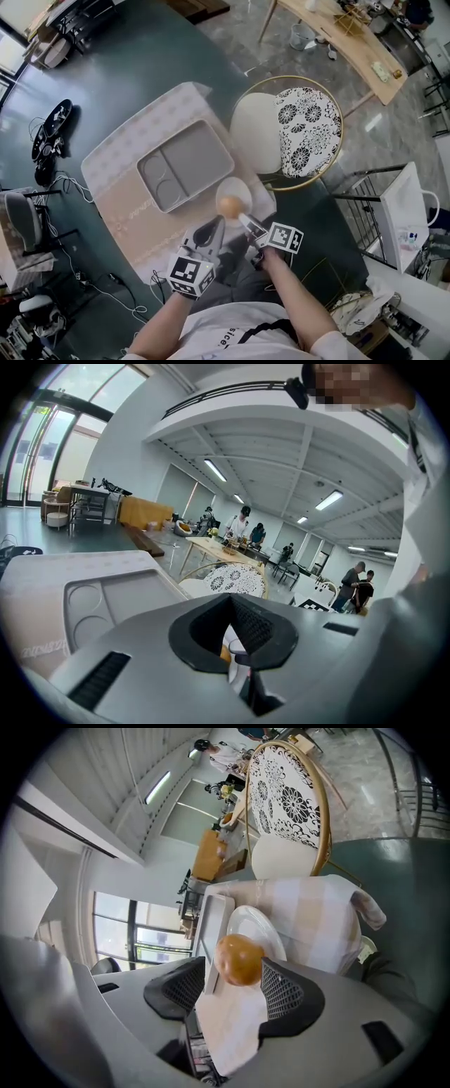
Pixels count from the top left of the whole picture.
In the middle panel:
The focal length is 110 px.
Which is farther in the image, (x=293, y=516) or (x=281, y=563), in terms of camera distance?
(x=293, y=516)

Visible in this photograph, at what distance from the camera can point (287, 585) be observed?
333.7 cm

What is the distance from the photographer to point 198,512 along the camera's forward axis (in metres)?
5.374

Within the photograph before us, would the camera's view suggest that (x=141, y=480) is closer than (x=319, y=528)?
Yes

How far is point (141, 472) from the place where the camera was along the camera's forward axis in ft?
7.164

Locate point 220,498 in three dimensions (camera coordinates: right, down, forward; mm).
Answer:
(-361, -2246, 5071)

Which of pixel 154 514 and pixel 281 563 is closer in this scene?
pixel 154 514

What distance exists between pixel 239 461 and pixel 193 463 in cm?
204.0

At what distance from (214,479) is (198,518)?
2.225 metres

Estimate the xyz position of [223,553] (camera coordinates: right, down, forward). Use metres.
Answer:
(-0.057, 0.166, 1.617)

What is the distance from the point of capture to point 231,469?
109.20 inches

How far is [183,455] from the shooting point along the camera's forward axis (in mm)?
2810

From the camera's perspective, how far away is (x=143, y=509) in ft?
8.770

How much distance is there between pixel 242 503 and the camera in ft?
15.730

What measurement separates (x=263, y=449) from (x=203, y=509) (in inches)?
173.21

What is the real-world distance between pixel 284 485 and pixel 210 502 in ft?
13.173

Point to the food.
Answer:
[222,652]

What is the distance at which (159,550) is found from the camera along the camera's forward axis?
206.1 centimetres
